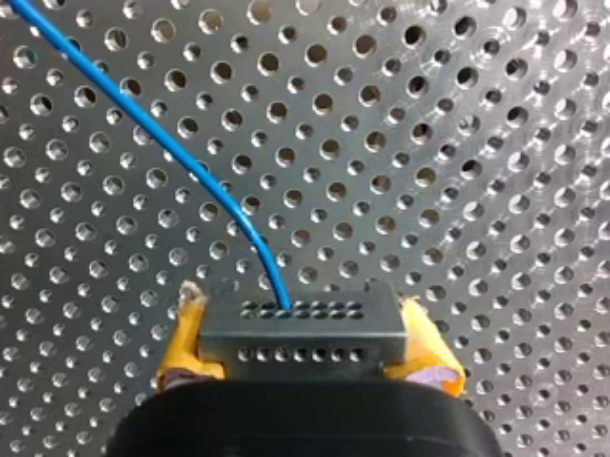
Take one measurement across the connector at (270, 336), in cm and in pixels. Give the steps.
Actual span ~ 4.3 cm
Edges: (199, 341), (402, 328)
Span in pixels = sqrt((402 - 199)**2 + (341 - 328)**2) = 203 px
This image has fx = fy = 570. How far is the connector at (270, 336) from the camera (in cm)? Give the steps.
Depth = focal length * actual span / span in pixels = 570 * 4.3 / 203 = 12.1 cm
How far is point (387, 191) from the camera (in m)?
0.261
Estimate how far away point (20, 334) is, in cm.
29.9
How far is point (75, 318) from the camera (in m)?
0.292
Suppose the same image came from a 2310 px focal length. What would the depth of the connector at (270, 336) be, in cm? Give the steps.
Depth = focal length * actual span / span in pixels = 2310 * 4.3 / 203 = 48.9 cm
